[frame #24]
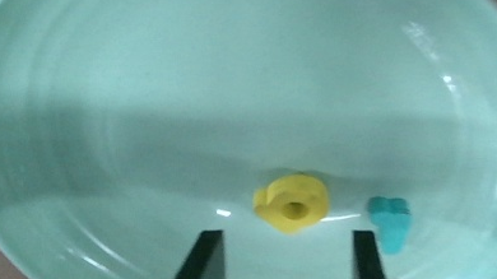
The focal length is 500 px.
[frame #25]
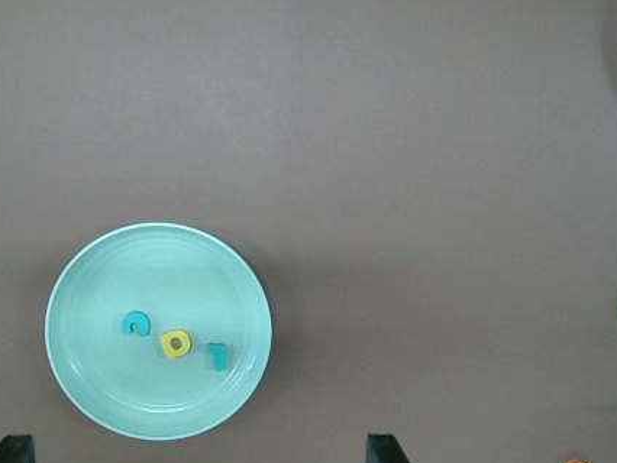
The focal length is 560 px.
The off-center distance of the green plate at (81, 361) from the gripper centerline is 13.2 centimeters to the left.
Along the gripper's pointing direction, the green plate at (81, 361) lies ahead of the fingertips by 33.9 centimeters.
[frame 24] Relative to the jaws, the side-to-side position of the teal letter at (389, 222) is 3.8 centimeters to the right.
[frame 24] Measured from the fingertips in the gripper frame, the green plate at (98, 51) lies 6.0 centimeters to the left, 6.9 centimeters up and 0.0 centimeters back.
